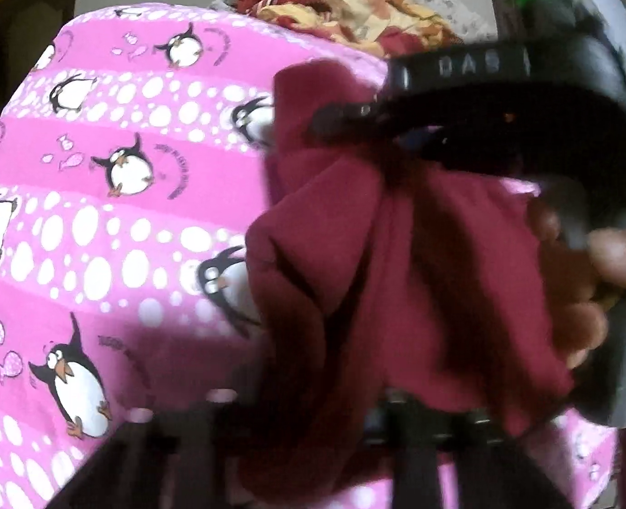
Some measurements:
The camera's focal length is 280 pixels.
Quick one: point 242,196 nearer the lens than point 448,393? Yes or no?

No.

point 118,376 vs point 225,168, which is further away

Point 225,168.

Quick one: point 458,341 or point 187,384, which is farther out from the camera?

Point 458,341.

Quick one: depth of point 123,112? A rough figure will do.

About 17 cm.

